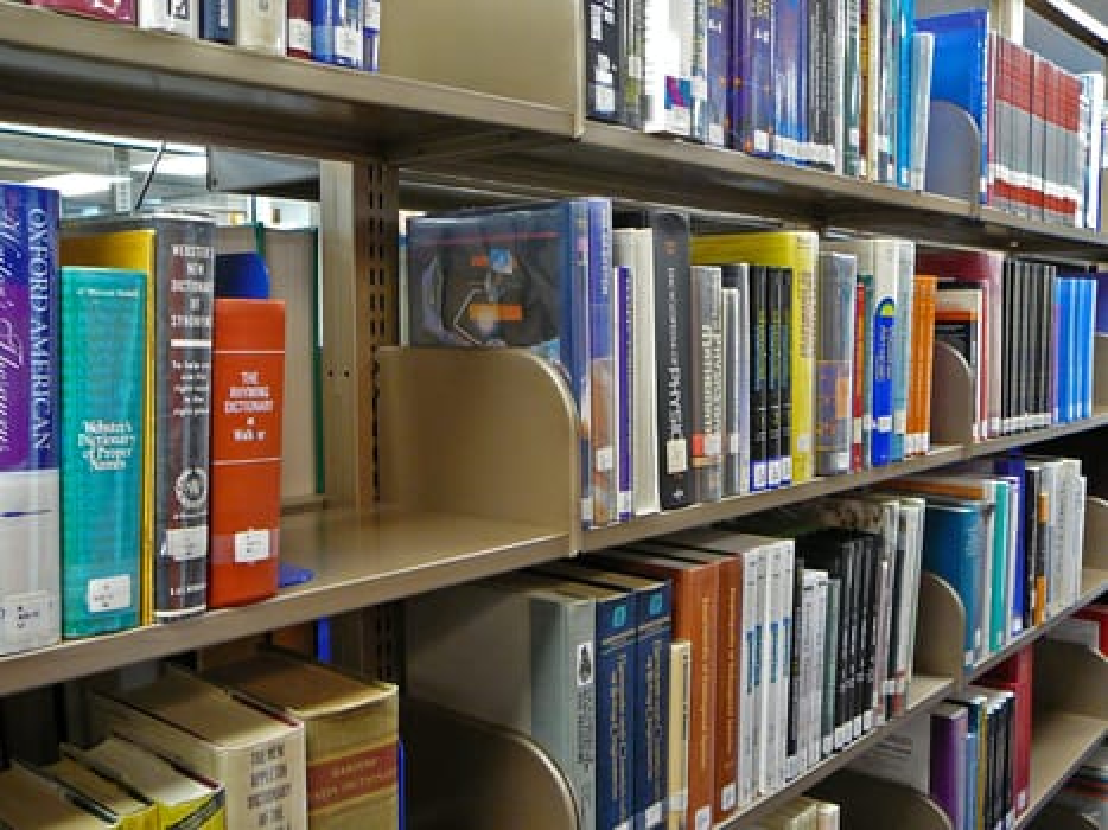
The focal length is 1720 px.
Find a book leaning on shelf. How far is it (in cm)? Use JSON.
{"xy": [167, 390], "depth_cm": 104.3}
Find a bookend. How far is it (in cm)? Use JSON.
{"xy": [478, 437], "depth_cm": 140.0}
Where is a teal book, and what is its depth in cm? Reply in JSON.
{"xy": [103, 444], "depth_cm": 101.7}
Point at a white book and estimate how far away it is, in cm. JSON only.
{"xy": [644, 364], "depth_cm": 140.3}
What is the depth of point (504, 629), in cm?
141.8
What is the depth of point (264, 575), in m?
1.10
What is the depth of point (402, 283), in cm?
151.7
